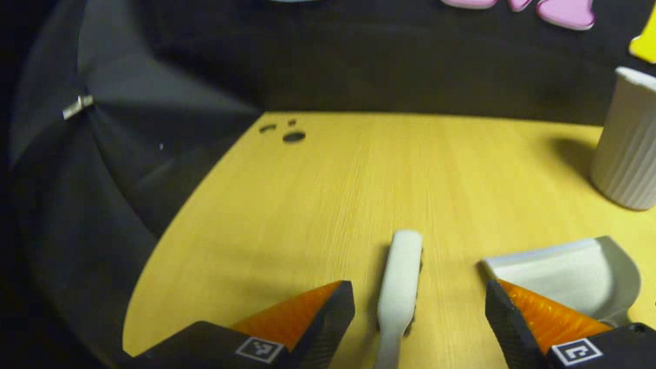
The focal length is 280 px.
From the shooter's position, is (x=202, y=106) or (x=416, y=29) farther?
(x=202, y=106)

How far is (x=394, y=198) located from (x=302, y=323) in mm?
274

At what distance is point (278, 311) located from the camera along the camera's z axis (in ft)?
0.361

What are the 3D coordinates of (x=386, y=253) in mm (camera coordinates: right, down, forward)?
(59, 84, 282)

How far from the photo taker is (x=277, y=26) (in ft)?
1.444

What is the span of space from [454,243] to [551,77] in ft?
1.510

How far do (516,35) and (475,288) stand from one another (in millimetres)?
480

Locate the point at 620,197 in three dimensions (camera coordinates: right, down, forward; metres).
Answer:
(0.443, 0.040, 0.249)

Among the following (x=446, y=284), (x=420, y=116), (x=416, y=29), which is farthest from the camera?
(x=420, y=116)

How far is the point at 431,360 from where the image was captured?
17.6cm

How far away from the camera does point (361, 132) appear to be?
0.509 m

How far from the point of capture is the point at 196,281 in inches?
10.89

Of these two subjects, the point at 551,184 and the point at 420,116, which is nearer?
the point at 551,184

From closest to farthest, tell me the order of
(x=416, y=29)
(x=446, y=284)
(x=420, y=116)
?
(x=446, y=284)
(x=416, y=29)
(x=420, y=116)

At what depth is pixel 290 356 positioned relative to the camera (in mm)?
76

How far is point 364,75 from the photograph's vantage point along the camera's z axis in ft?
1.637

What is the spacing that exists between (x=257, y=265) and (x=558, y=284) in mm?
320

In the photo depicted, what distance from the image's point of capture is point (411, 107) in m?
0.536

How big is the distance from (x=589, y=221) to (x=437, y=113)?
391 millimetres

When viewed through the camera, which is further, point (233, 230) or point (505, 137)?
point (505, 137)

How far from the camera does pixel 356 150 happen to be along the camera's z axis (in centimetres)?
45.7

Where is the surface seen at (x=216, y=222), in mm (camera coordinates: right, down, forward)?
(-154, 58, 353)

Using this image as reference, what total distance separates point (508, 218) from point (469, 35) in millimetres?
365
